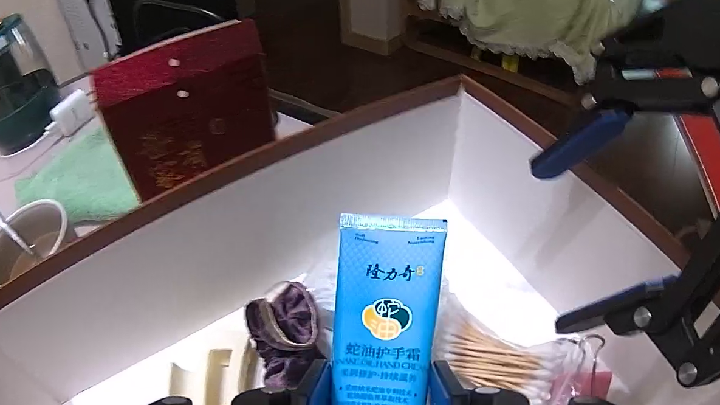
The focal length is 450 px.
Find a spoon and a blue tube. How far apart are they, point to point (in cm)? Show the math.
Spoon: at (14, 236), depth ≈ 27.5 cm
Blue tube: at (389, 271), depth ≈ 17.4 cm
Difference in the image plane ≈ 29.9 cm
Depth difference = 27.5 - 17.4 = 10.1 cm
Straight-line distance = sqrt(difference in the image plane^2 + depth difference^2) = sqrt(29.9^2 + 10.1^2) = 31.6 cm
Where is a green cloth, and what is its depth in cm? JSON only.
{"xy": [85, 178], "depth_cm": 36.2}
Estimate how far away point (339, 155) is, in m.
0.258
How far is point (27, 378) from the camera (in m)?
0.215
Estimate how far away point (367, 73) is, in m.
1.890
